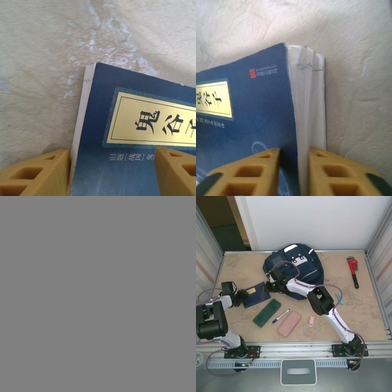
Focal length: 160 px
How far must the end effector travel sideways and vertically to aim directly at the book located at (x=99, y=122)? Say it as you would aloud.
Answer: left: one centimetre, up: two centimetres
